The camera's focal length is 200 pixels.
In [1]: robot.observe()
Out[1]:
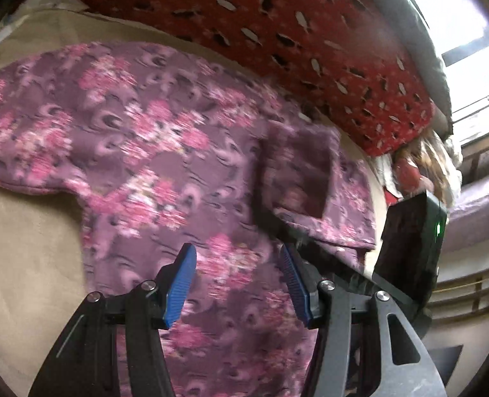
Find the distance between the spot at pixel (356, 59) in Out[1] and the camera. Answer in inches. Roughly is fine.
10 inches.

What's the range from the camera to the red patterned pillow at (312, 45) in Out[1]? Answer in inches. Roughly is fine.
9 inches.

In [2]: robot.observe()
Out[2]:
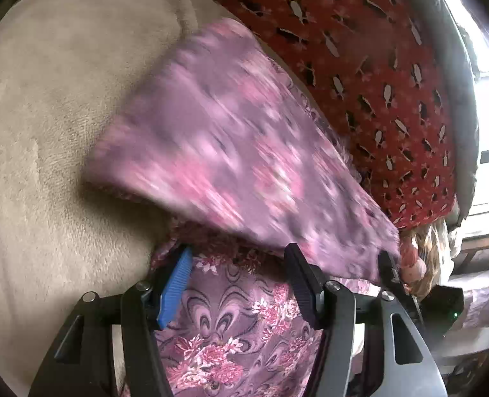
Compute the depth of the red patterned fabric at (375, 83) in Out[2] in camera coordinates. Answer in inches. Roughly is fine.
9 inches.

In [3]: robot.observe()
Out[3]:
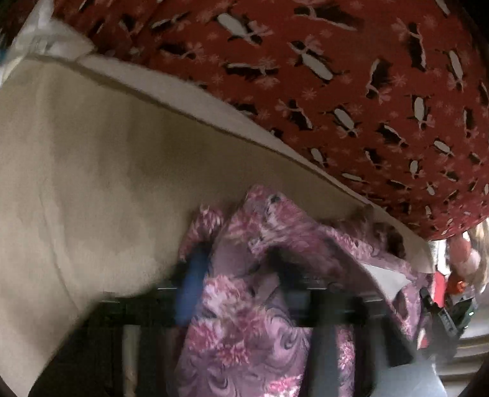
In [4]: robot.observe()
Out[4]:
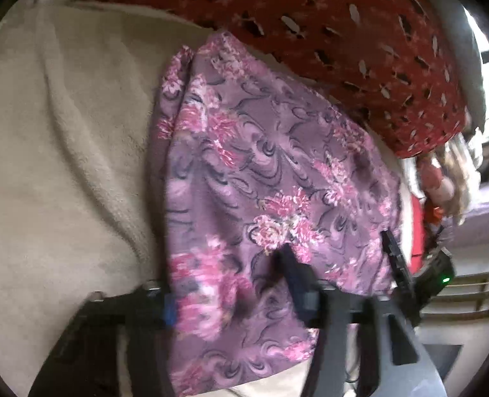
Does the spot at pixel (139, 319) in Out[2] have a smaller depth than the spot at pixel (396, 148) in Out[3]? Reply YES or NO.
YES.

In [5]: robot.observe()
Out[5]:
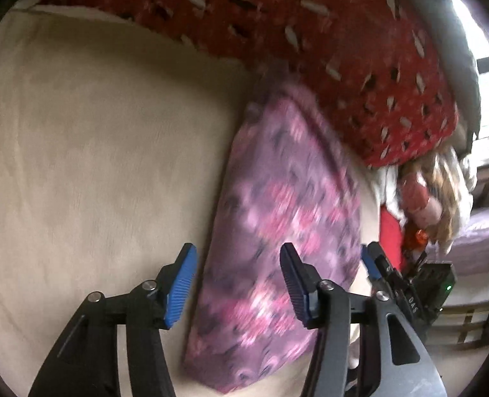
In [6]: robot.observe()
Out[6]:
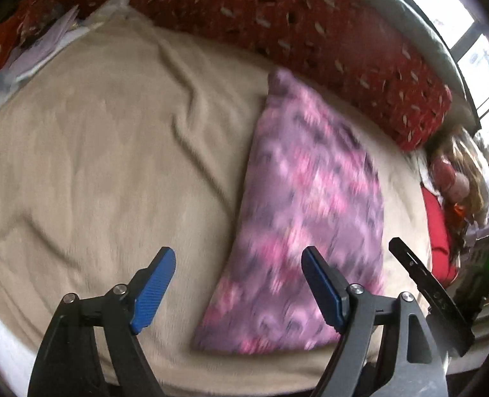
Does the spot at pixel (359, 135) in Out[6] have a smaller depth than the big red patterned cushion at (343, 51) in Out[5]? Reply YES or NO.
NO.

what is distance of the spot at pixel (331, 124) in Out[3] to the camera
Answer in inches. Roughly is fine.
7 inches.

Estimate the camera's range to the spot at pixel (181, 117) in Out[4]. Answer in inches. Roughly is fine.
4 inches.

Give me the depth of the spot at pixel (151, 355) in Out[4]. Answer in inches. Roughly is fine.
2 inches.

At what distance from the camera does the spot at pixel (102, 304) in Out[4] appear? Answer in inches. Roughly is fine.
2 inches.

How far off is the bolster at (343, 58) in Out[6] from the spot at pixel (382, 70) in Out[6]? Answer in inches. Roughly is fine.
4 inches.

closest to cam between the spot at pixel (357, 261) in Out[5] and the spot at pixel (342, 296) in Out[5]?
The spot at pixel (342, 296) in Out[5].

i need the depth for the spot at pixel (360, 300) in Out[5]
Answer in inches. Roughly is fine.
3 inches.

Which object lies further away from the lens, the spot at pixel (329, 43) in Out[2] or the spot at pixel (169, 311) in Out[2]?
The spot at pixel (329, 43) in Out[2].

